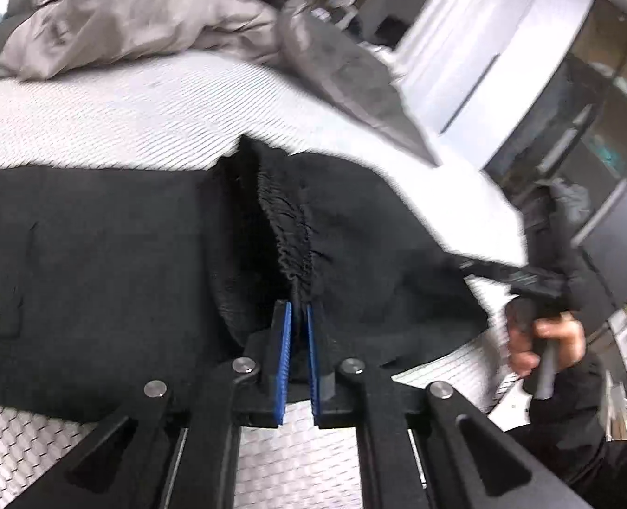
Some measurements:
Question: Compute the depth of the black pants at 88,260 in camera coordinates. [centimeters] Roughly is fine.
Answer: 15

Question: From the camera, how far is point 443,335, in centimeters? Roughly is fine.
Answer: 24

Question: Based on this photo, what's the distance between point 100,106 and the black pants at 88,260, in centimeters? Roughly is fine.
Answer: 28

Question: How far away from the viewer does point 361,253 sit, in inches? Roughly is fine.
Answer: 10

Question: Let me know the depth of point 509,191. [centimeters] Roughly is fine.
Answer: 178

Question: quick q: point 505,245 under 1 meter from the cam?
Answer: Yes

